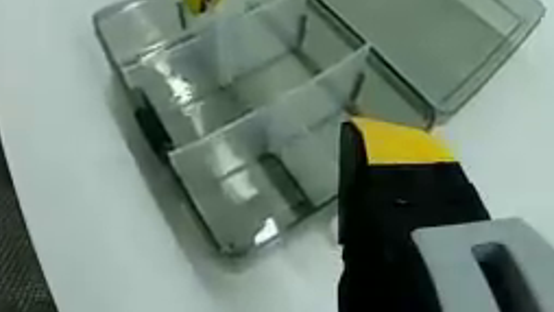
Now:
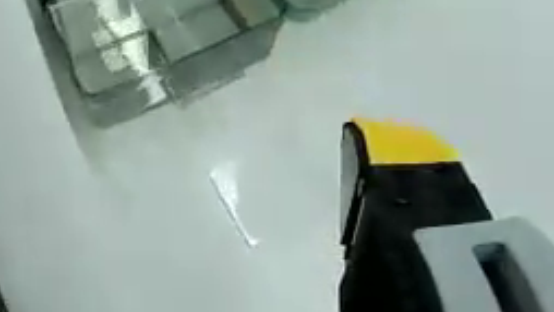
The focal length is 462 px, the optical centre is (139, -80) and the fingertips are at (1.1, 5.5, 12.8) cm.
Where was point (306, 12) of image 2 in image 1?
[447, 112]
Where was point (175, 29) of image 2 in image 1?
[306, 147]
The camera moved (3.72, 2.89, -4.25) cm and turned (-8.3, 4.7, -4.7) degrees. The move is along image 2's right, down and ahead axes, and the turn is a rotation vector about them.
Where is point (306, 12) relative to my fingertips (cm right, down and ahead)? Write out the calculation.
Match in image 1: (447, 112)
Lens distortion: too large to triangulate
Estimated depth ≈ 23.7 cm
Right of the camera ≈ 9.1 cm
Down from the camera ≈ 5.0 cm
Offset = (right, down, depth) − fingertips = (9.1, 5.0, 23.7) − (1.1, 5.5, 12.8) = (8.0, -0.5, 10.9) cm
If I closed now, would that point be between the fingertips? no
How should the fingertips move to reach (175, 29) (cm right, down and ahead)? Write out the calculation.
Match in image 1: (306, 147)
Lens distortion: too large to triangulate
Estimated depth ≈ 28.0 cm
Right of the camera ≈ 2.2 cm
Down from the camera ≈ 6.8 cm
Offset = (right, down, depth) − fingertips = (2.2, 6.8, 28.0) − (1.1, 5.5, 12.8) = (1.1, 1.3, 15.2) cm
If I closed now, would that point be between the fingertips? no
